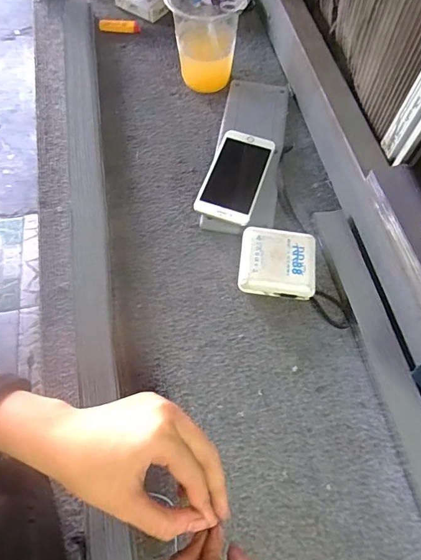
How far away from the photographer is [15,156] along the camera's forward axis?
1.736 m

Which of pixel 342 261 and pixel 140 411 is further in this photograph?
pixel 342 261

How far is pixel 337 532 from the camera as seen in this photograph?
40.6 centimetres

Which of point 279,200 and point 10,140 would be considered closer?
point 279,200

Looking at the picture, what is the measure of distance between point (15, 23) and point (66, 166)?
2.095 m

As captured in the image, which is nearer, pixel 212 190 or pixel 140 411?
pixel 140 411

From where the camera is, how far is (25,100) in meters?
1.860

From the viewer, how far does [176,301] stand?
0.501 metres

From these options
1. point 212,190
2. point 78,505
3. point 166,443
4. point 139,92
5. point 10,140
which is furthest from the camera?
point 10,140

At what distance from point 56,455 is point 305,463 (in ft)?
0.855

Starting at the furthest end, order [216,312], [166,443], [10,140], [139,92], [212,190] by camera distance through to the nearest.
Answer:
[10,140]
[139,92]
[212,190]
[216,312]
[166,443]

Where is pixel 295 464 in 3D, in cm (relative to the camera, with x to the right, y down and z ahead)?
(8.7, 19.0, 43.1)

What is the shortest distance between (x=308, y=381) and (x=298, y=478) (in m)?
0.099

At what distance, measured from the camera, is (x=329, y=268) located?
52.3cm

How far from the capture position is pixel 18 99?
73.42 inches

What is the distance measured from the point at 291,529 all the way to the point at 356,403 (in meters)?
0.142

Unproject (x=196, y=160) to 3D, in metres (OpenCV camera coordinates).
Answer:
(-0.020, -0.178, 0.596)

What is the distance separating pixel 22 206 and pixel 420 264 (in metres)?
1.571

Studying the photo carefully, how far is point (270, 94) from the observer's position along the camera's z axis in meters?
0.645

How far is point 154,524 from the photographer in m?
0.275

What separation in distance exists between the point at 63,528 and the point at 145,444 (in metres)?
0.201

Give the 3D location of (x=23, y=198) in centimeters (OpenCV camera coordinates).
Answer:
(-75.6, -33.0, 163.6)

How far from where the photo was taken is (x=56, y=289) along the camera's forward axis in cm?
50.2
